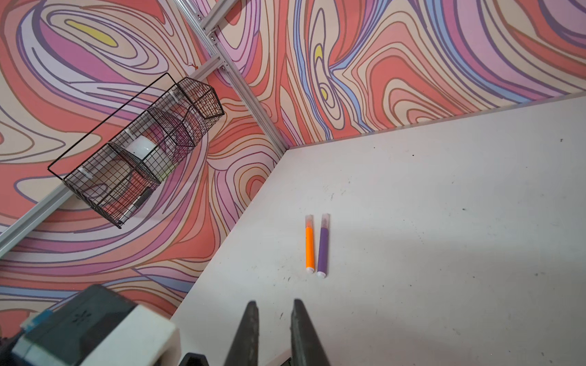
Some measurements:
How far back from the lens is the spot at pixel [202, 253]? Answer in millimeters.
About 699 mm.
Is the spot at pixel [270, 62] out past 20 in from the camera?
yes
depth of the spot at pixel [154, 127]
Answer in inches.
23.2 in from the camera.
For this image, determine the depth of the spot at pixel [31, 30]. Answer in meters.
Close to 0.445 m.
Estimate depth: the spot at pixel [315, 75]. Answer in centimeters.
Roughly 65.0 cm.
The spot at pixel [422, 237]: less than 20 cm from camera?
no
